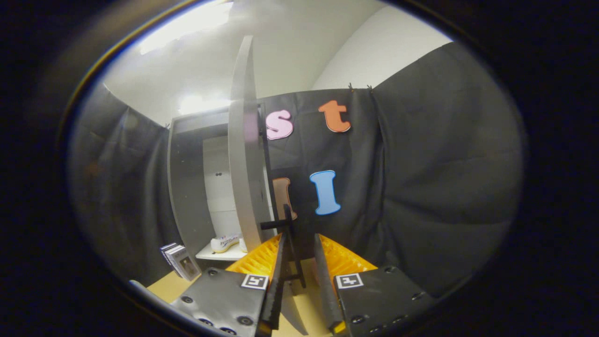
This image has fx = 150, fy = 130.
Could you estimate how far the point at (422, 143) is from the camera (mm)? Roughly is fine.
621 mm

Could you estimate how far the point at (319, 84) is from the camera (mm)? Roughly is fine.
2089 mm

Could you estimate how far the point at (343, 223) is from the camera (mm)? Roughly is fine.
978 mm

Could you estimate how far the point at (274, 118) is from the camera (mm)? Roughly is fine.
990 mm

